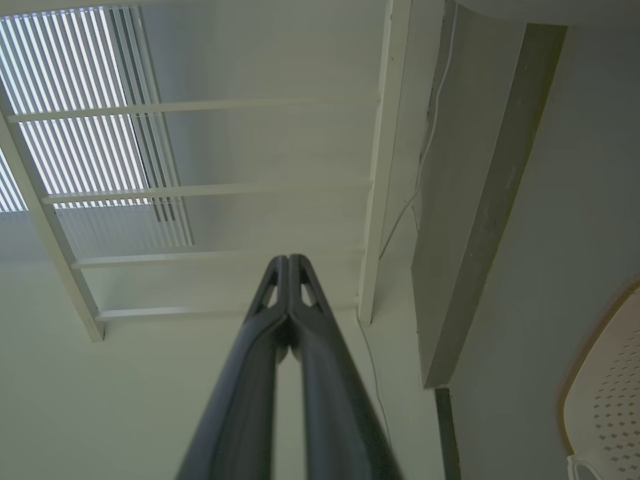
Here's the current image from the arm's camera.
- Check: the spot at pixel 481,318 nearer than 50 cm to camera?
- no
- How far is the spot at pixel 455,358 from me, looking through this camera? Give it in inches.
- roughly 37.9 in
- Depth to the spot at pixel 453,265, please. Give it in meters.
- roughly 0.823 m
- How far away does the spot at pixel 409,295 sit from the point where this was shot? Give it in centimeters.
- roughly 108.0 cm
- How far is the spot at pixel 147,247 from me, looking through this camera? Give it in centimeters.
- roughly 101.0 cm
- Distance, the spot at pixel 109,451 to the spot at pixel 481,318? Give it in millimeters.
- roughly 1081 mm
